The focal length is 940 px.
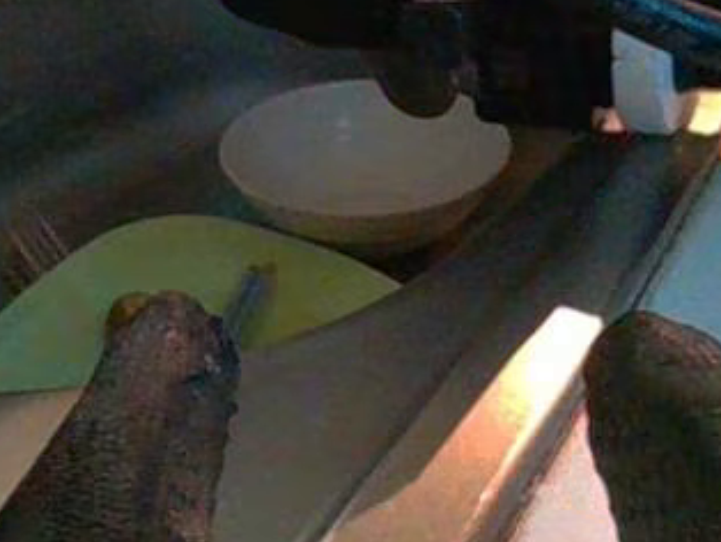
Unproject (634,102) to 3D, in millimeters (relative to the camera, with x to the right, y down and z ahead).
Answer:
(62, -38, 213)

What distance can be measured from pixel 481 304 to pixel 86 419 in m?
0.115

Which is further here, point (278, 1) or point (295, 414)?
point (278, 1)

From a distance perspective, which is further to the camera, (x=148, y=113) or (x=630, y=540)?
(x=148, y=113)

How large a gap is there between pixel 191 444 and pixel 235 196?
0.459 metres

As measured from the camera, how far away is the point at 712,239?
208 mm

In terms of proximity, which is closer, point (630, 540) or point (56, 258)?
point (630, 540)

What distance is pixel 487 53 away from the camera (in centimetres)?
21.7

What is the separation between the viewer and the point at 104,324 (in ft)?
1.370

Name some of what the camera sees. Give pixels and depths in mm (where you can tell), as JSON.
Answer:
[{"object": "white dish", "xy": [361, 161]}, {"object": "light green plate", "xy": [132, 258], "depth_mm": 460}]

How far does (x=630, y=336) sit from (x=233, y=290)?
35.6cm

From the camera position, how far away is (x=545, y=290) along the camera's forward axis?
0.601 ft

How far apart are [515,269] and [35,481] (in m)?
0.133

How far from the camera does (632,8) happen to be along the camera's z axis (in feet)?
0.509

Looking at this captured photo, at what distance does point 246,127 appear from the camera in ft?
1.821

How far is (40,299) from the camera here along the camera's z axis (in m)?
0.436

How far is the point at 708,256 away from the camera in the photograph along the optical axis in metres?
0.203

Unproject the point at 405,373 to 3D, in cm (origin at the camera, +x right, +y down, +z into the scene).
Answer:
(0.7, 1.9, 16.6)
